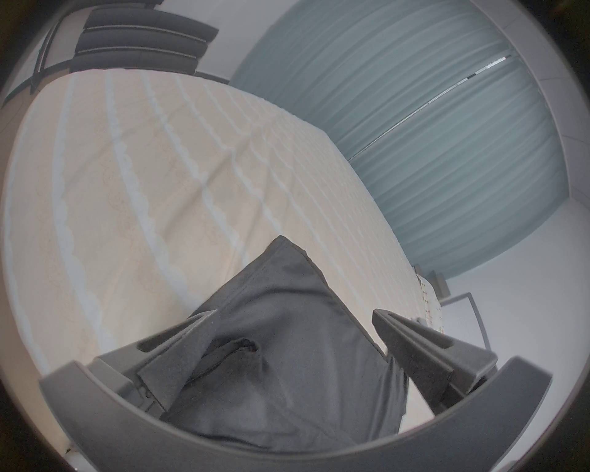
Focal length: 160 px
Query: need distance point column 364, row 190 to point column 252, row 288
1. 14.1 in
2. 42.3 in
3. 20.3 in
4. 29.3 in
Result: 2
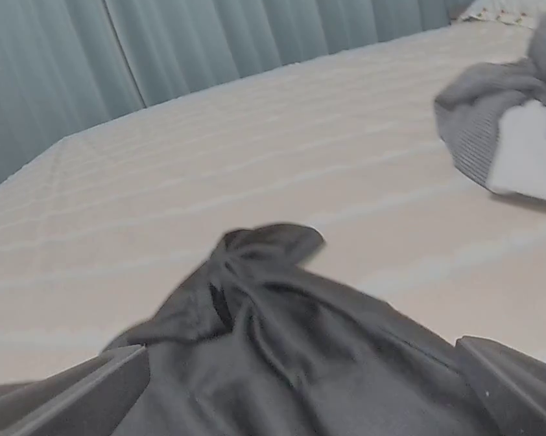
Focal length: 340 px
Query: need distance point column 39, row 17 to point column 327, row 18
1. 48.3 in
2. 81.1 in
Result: 1
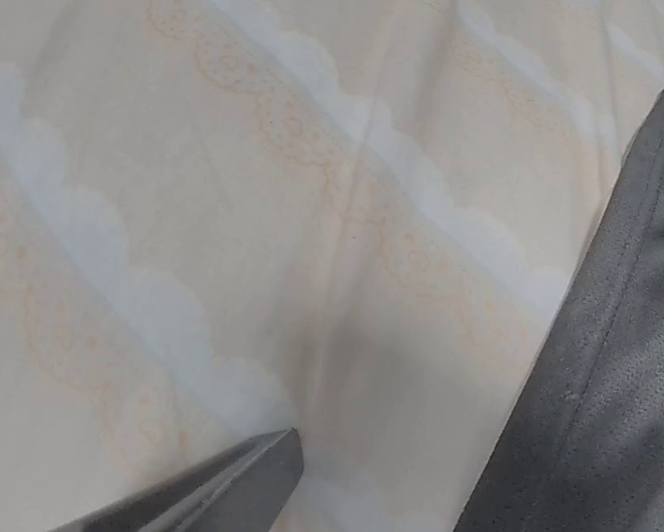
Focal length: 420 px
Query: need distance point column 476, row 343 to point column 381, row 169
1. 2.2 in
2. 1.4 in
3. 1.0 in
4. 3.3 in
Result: 1
